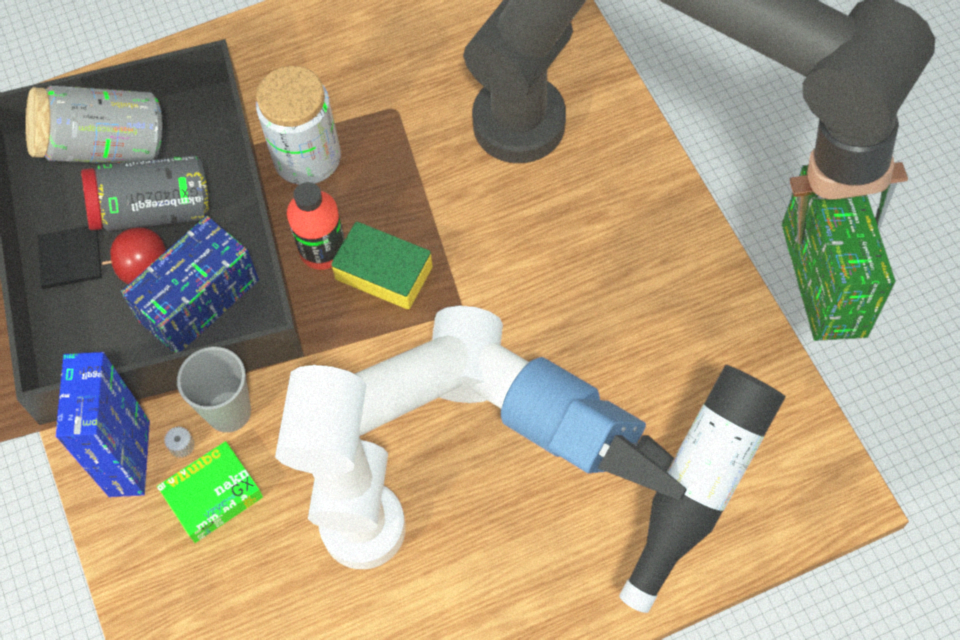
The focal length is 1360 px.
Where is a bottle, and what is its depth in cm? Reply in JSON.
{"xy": [703, 477], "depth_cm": 119.0}
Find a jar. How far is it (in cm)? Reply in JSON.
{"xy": [145, 193], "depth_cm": 151.7}
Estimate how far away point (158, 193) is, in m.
1.52
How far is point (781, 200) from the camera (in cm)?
242.3
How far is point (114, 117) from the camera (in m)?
1.52
